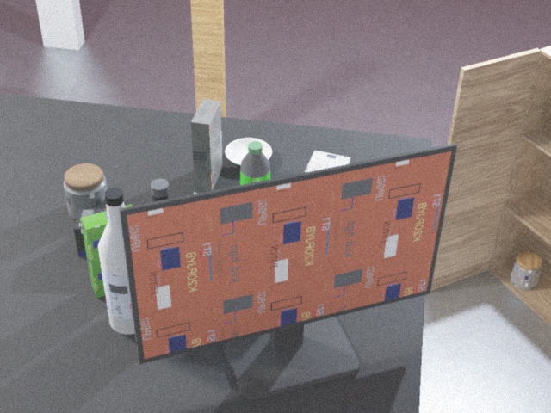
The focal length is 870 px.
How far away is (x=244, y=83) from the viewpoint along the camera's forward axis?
3933 millimetres

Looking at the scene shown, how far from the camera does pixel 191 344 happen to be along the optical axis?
1449 mm

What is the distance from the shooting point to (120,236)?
1455 mm

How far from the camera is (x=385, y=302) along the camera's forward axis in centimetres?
154.9

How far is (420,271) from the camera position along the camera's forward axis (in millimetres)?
1527

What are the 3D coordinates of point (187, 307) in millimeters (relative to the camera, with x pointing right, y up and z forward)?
(-142, -163, 1391)

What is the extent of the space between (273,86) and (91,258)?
8.004ft

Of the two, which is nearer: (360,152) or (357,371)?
(357,371)

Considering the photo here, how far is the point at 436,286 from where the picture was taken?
115.39 inches

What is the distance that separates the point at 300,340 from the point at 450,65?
2804 millimetres

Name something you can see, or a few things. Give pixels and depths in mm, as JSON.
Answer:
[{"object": "jar", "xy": [84, 188], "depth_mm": 1767}]

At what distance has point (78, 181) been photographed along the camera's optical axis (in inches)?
69.90

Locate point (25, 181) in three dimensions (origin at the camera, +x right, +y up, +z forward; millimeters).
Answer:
(-556, 55, 1926)

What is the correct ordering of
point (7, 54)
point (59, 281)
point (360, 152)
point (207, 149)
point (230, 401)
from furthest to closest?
point (7, 54)
point (360, 152)
point (207, 149)
point (59, 281)
point (230, 401)

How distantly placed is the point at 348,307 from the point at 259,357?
181 millimetres

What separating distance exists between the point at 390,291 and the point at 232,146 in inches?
25.03

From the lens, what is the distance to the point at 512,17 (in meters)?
4.475

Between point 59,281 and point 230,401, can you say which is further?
point 59,281
